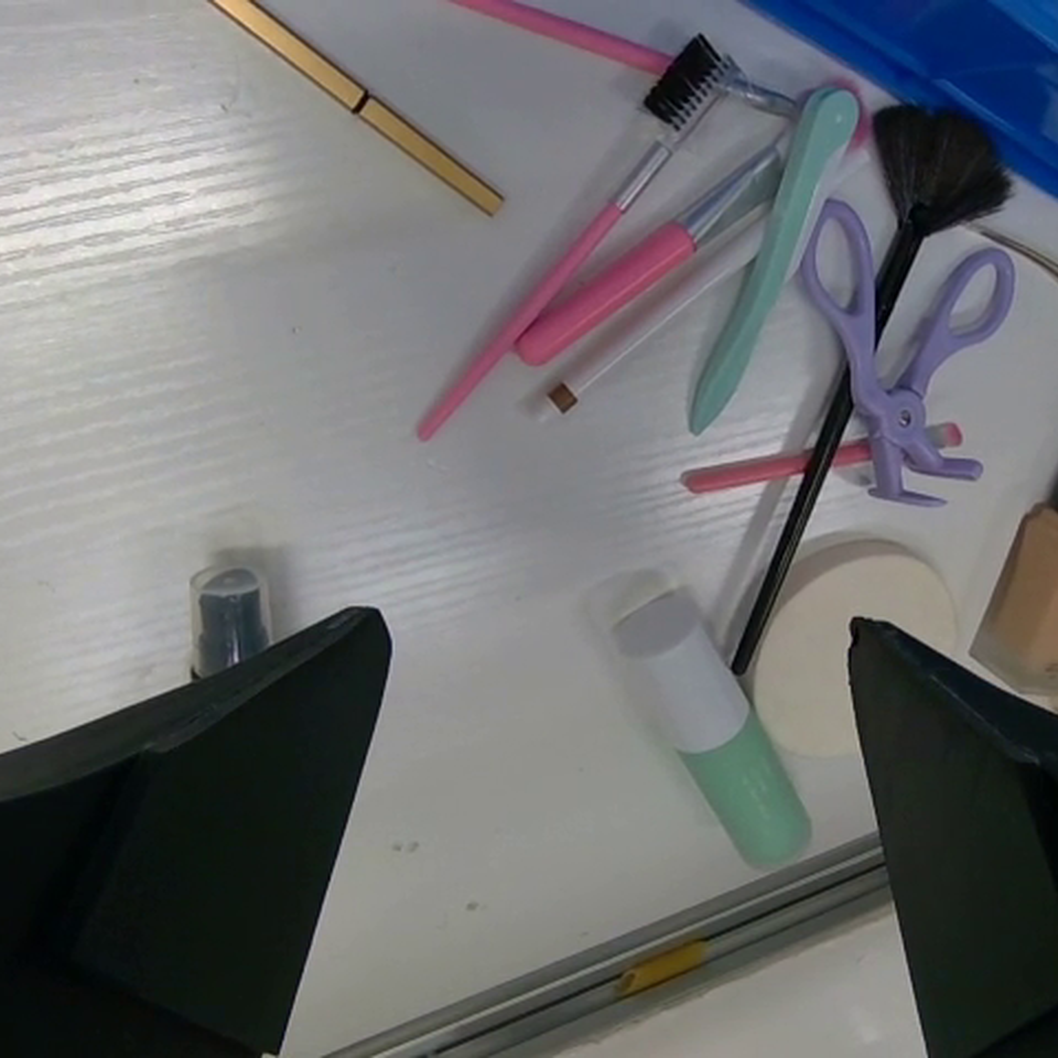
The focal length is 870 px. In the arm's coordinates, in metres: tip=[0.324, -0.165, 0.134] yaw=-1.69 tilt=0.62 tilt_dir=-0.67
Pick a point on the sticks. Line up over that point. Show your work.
Sticks: pixel (605, 285)
Where the gripper would land: (485, 454)
Gap right in the picture ~ 0.034 m
Gap up in the picture ~ 0.048 m
Picture right, in the arm's axes = (cos(yaw), sin(yaw)) = (cos(-1.69), sin(-1.69)) = (-0.119, -0.993)
Picture up, in the arm's axes = (-sin(yaw), cos(yaw)) = (0.993, -0.119)
Move = gap right * picture right + gap up * picture up = 0.034 * (-0.119, -0.993) + 0.048 * (0.993, -0.119) = (0.044, -0.039) m
Target = tip + move = (0.324, -0.165) + (0.044, -0.039) = (0.368, -0.204) m
Length of the move = sqrt(0.044**2 + (-0.039)**2) = 0.059 m
Lined up before moving (within 0.02 m)? 0.059 >= 0.02, so no
